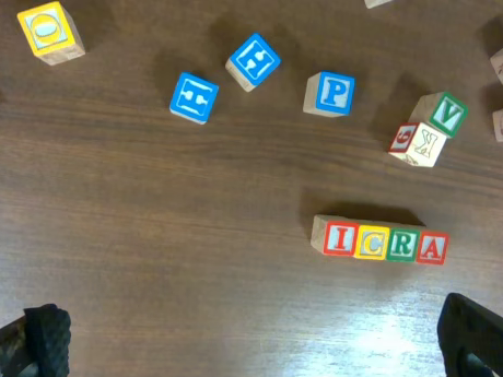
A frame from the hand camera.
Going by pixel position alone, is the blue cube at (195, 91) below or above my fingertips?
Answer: above
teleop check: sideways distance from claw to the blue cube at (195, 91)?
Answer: 36 mm to the left
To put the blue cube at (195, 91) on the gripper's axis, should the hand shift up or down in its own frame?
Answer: up
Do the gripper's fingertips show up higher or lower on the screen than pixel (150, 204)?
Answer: lower
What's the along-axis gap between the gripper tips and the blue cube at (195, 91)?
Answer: 207 mm
